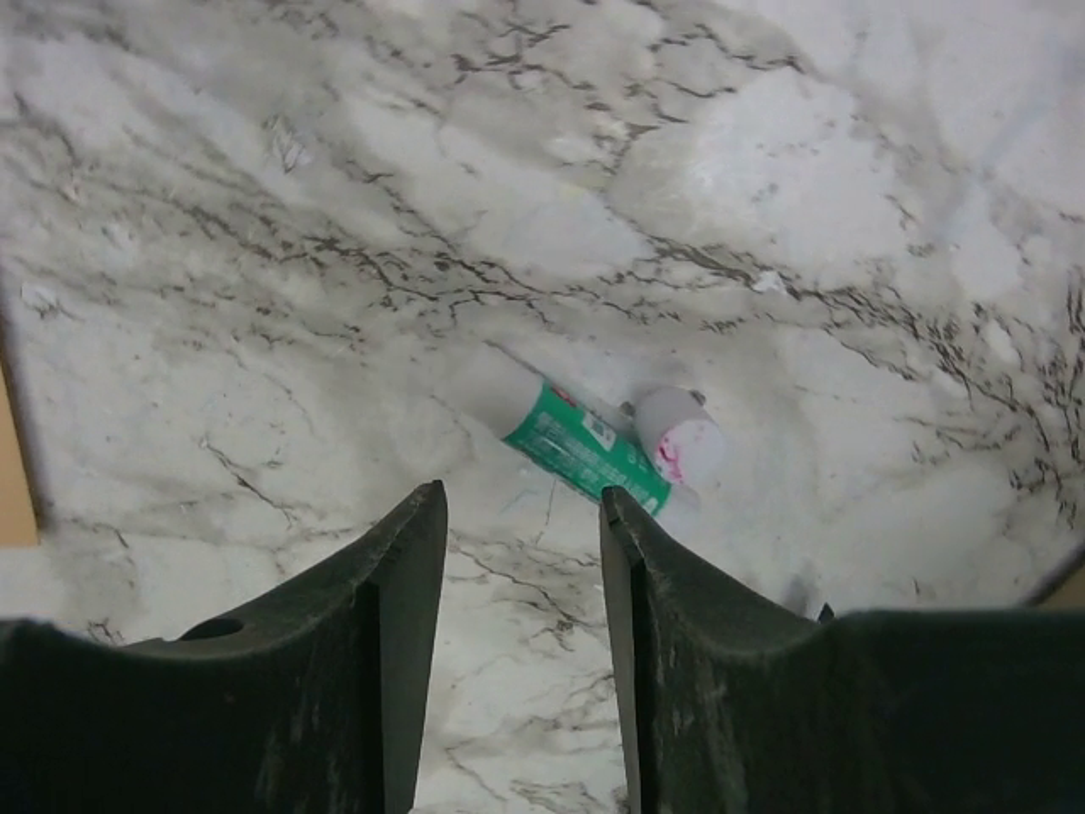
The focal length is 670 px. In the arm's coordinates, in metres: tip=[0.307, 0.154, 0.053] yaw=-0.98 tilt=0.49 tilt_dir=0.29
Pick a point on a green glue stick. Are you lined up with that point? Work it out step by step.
Green glue stick: at (499, 382)
Spot straight below the gripper: (505, 428)
Offset right in the picture ≈ -0.001 m
Offset up in the picture ≈ 0.014 m
Picture right, in the arm's axes = (cos(yaw), sin(yaw)) = (cos(-0.98), sin(-0.98)) = (0.557, -0.830)
Picture up, in the arm's axes = (-sin(yaw), cos(yaw)) = (0.830, 0.557)
Move = offset right * picture right + offset up * picture up = -0.001 * (0.557, -0.830) + 0.014 * (0.830, 0.557) = (0.011, 0.009) m
Goal = tip + move = (0.307, 0.154) + (0.011, 0.009) = (0.318, 0.163) m
Length of the move = sqrt(0.011^2 + 0.009^2) = 0.014 m
Lined up (within 0.02 m)? 0.014 < 0.02, so yes
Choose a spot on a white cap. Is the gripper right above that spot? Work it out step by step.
White cap: at (684, 441)
Spot straight below the gripper: (505, 428)
Offset right in the picture ≈ 0.044 m
Offset up in the picture ≈ 0.002 m
Picture right, in the arm's axes = (cos(yaw), sin(yaw)) = (cos(-0.98), sin(-0.98)) = (0.557, -0.830)
Picture up, in the arm's axes = (-sin(yaw), cos(yaw)) = (0.830, 0.557)
Move = offset right * picture right + offset up * picture up = 0.044 * (0.557, -0.830) + 0.002 * (0.830, 0.557) = (0.026, -0.035) m
Goal = tip + move = (0.307, 0.154) + (0.026, -0.035) = (0.333, 0.119) m
Length of the move = sqrt(0.026^2 + (-0.035)^2) = 0.044 m
Lined up (within 0.02 m)? 0.044 >= 0.02, so no
